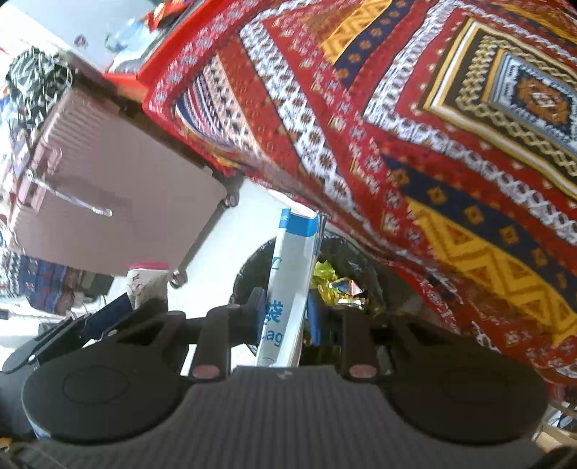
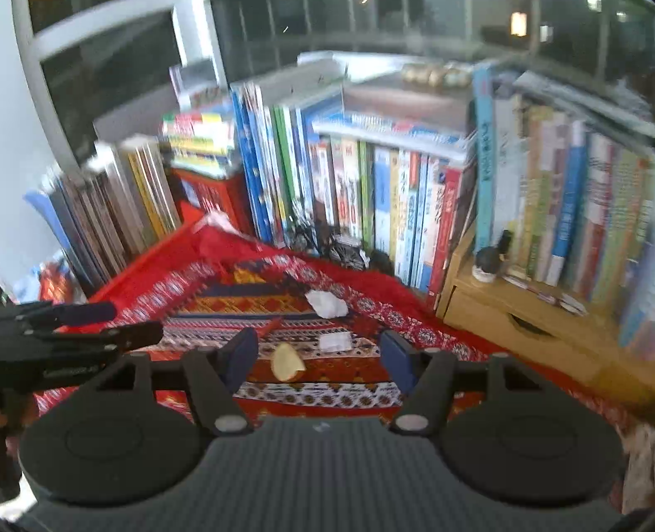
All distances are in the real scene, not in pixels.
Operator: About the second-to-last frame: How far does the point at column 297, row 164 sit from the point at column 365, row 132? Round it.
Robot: 7 centimeters
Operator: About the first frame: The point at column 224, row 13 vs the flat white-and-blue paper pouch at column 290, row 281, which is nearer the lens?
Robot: the flat white-and-blue paper pouch at column 290, row 281
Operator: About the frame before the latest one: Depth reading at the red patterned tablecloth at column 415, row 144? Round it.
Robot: 19 centimeters
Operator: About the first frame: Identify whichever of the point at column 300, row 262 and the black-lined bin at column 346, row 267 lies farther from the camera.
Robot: the black-lined bin at column 346, row 267
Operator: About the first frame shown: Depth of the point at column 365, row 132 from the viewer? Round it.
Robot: 21 centimeters
